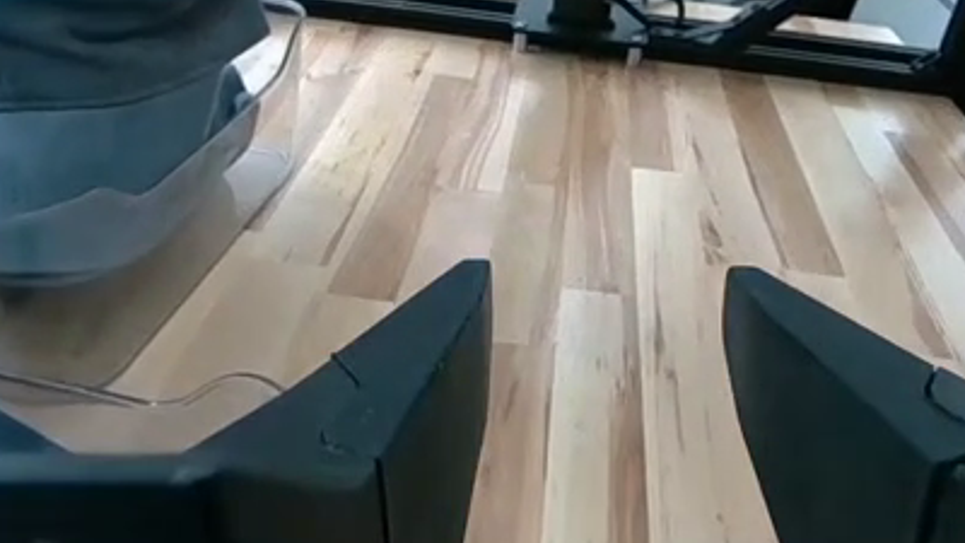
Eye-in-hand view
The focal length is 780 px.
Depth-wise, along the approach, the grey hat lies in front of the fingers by 24 cm.
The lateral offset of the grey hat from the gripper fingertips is 22 cm to the left.
